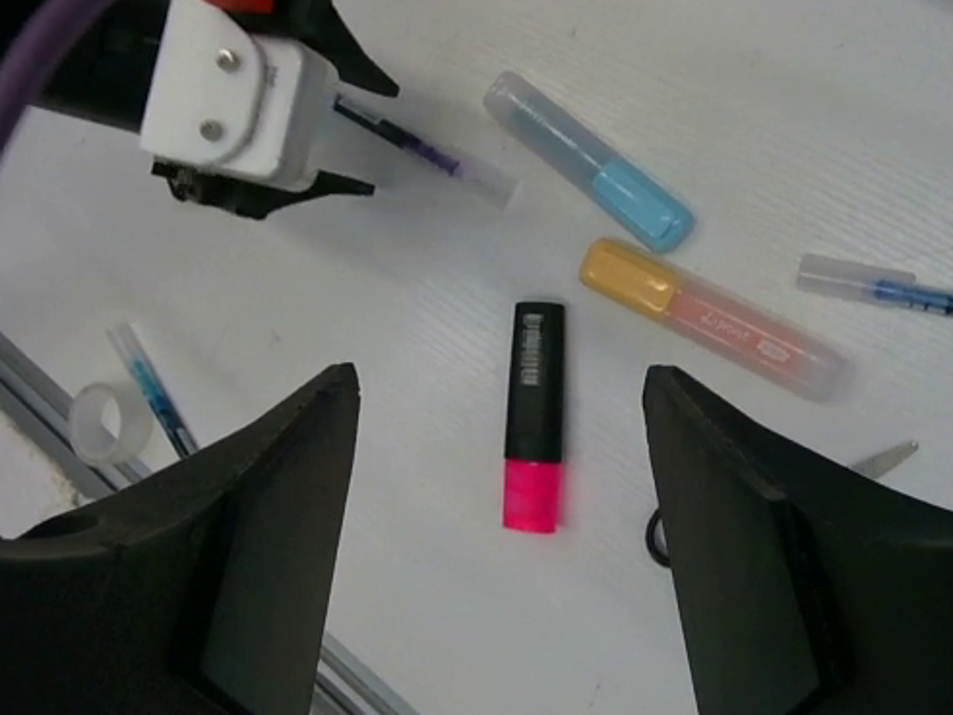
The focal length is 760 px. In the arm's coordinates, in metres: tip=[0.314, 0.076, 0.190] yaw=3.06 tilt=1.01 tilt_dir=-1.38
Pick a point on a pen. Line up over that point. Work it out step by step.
Pen: pixel (824, 276)
Where the gripper would land: (686, 365)
Offset right in the image: about 0.058 m
Offset up in the image: about 0.037 m
Image right, in the arm's axes = (cos(yaw), sin(yaw)) = (cos(3.06), sin(3.06)) = (-0.997, 0.082)
Image up, in the arm's axes = (-sin(yaw), cos(yaw)) = (-0.082, -0.997)
Move = offset right * image right + offset up * image up = 0.058 * (-0.997, 0.082) + 0.037 * (-0.082, -0.997) = (-0.061, -0.032) m
Target = tip + move = (0.314, 0.076) + (-0.061, -0.032) = (0.253, 0.044) m
Length of the move = sqrt((-0.061)^2 + (-0.032)^2) = 0.069 m
Lined up to begin with (within 0.02 m)? 0.069 >= 0.02, so no
